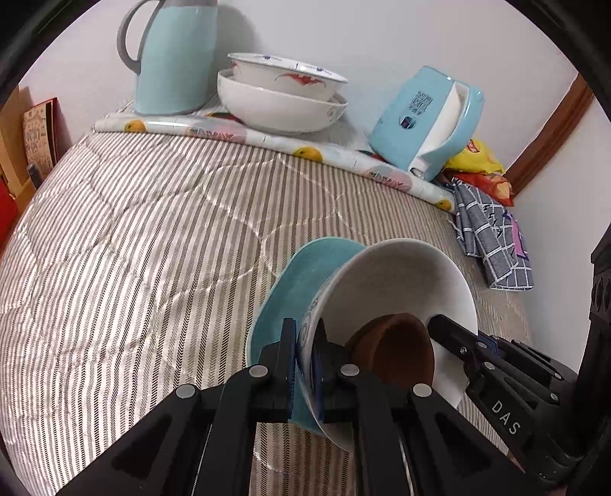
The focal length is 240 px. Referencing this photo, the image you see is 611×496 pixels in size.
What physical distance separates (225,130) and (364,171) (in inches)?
7.64

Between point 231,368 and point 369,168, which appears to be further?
point 369,168

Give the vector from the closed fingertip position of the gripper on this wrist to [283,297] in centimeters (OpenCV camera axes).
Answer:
(-1.2, -1.4, 2.0)

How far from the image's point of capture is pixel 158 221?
0.185 meters

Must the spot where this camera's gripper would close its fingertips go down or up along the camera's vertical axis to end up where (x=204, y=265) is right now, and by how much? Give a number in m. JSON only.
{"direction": "up", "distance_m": 0.035}

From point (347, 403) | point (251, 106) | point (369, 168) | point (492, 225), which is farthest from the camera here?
point (492, 225)

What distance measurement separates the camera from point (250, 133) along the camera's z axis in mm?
254

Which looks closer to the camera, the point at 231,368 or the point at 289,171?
the point at 231,368

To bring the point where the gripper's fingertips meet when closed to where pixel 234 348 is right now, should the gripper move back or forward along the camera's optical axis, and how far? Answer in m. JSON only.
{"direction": "forward", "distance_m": 0.027}

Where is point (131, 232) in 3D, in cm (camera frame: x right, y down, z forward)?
(-15.5, -3.0, 17.0)

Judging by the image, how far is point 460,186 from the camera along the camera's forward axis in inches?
12.45

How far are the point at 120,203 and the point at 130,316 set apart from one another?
12.0cm

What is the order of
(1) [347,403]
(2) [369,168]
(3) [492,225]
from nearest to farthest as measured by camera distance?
(1) [347,403] < (2) [369,168] < (3) [492,225]

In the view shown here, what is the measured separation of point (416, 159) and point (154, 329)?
40.2 centimetres

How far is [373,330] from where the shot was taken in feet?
0.372

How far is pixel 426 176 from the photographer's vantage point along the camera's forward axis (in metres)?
0.346

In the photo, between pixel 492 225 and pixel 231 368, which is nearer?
pixel 231 368

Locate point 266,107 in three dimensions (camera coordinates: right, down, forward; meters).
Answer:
(-0.041, -0.183, 0.224)

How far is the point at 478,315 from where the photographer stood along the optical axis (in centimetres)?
26.3

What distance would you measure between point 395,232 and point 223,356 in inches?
9.45

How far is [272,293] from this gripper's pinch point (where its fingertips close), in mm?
29

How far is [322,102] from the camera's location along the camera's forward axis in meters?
0.226

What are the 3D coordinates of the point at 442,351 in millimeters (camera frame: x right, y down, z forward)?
(100, 61, 138)

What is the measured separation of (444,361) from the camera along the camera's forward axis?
0.436 ft

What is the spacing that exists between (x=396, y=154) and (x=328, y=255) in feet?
0.893

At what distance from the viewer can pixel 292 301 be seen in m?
0.152
